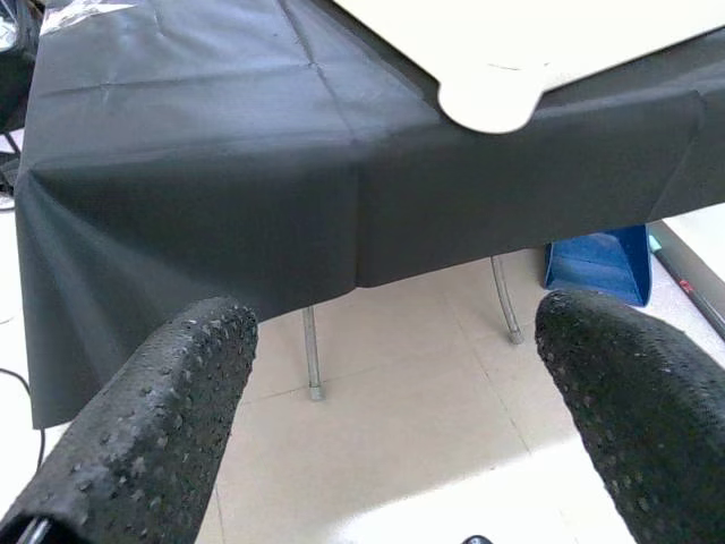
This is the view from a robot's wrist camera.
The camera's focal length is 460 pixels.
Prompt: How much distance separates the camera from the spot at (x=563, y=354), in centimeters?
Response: 9.0

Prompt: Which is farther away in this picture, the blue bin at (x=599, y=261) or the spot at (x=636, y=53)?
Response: blue bin at (x=599, y=261)

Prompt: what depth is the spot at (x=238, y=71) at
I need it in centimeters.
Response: 26.3

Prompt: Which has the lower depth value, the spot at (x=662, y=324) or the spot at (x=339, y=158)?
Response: spot at (x=662, y=324)

